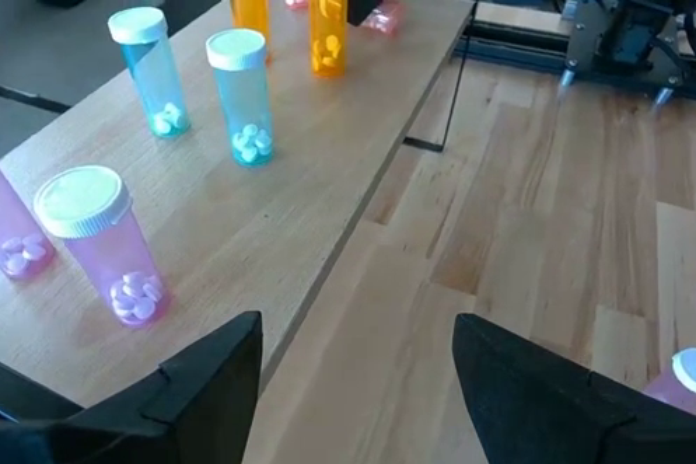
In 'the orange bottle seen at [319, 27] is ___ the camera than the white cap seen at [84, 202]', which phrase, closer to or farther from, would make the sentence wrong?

Closer to

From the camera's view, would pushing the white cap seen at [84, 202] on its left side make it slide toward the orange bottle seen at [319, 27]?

Yes

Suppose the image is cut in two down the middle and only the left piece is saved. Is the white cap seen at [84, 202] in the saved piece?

Yes

